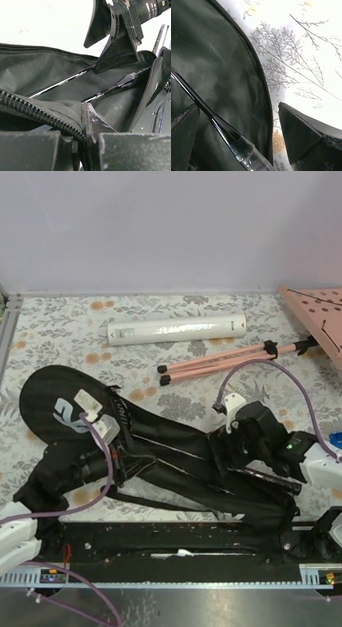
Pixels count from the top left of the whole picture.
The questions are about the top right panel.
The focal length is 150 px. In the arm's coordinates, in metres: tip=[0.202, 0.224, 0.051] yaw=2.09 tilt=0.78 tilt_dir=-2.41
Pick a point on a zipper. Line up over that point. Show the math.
Zipper: at (270, 114)
Going straight down, the gripper lands at: (246, 97)
Offset right in the picture ≈ 0.031 m
Offset up in the picture ≈ -0.021 m
Picture right, in the arm's axes = (cos(yaw), sin(yaw)) = (cos(2.09), sin(2.09)) = (-0.496, 0.868)
Picture up, in the arm's axes = (-sin(yaw), cos(yaw)) = (-0.868, -0.496)
Move = offset right × picture right + offset up × picture up = 0.031 × (-0.496, 0.868) + (-0.021) × (-0.868, -0.496) = (0.003, 0.037) m
Target = tip + move = (0.202, 0.224) + (0.003, 0.037) = (0.205, 0.261) m
Distance to move = √(0.003² + 0.037²) = 0.037 m
Lined up before moving (within 0.02 m)? 0.037 ≥ 0.02, so no
